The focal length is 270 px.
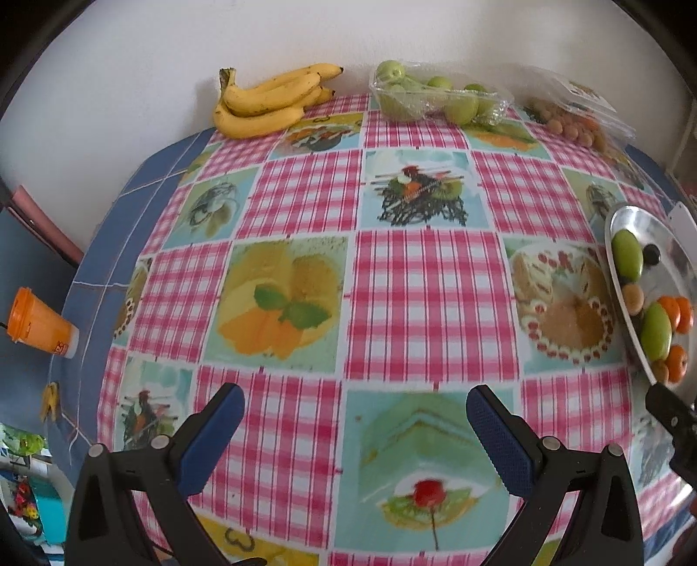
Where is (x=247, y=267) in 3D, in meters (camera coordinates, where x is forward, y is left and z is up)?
(0.225, 0.094, 0.034)

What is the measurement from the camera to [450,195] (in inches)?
8.83

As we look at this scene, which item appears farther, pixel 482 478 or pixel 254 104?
pixel 254 104

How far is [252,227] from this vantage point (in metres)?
0.244

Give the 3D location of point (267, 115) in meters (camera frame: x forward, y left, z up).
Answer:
(0.305, 0.125, 0.280)

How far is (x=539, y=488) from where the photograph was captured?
4.4cm

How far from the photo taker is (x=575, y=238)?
0.607 ft

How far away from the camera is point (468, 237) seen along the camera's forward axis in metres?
0.201

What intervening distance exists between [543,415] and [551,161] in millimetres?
292

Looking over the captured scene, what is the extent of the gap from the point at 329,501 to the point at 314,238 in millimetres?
204

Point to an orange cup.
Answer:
(38, 325)

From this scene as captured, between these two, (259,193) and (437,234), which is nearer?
(437,234)

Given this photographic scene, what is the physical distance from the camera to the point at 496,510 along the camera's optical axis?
11.6 centimetres

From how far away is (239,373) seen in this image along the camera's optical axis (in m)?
0.185

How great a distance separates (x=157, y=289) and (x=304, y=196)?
19.1 cm

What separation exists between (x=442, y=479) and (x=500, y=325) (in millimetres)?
112

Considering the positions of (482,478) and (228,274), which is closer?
(482,478)

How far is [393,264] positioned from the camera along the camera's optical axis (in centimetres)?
20.2
